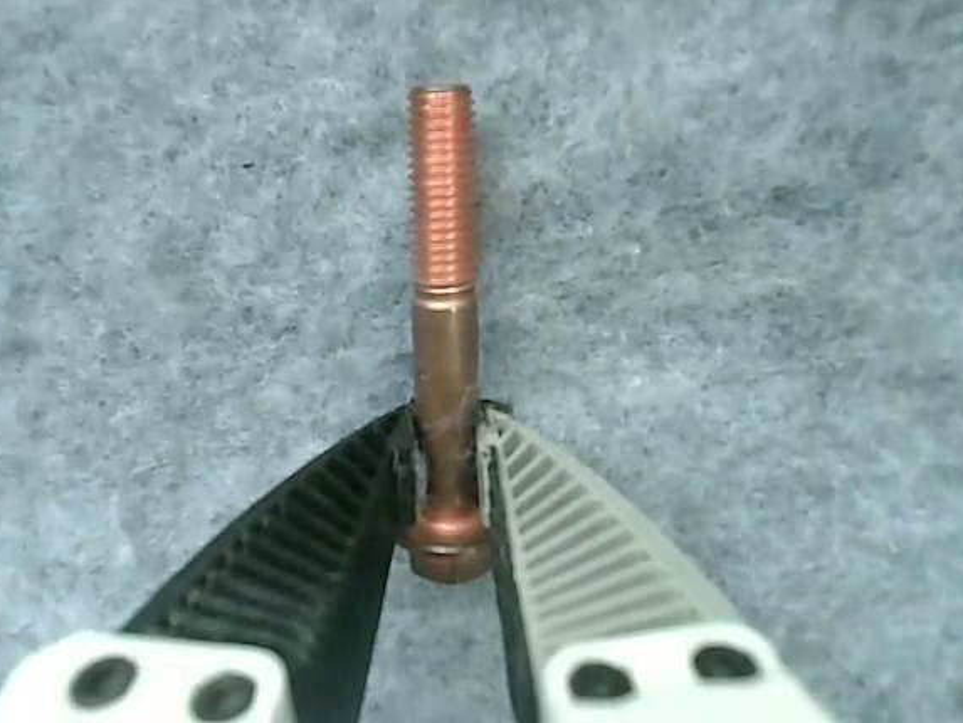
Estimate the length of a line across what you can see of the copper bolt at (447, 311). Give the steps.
Real size ≈ 7.5 cm
Endpoints: (447, 86), (447, 582)
Size in pixels = 582 − 86 = 496 px
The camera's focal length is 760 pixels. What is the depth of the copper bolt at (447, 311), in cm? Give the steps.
Depth = focal length × real size ÷ size in pixels = 760 × 7.5 ÷ 496 = 11.5 cm
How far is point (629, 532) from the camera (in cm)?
9.4
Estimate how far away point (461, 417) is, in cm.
11.7
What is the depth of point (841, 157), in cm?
11.1
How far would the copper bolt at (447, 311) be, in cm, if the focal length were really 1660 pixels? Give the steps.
Depth = focal length × real size ÷ size in pixels = 1660 × 7.5 ÷ 496 = 25.1 cm
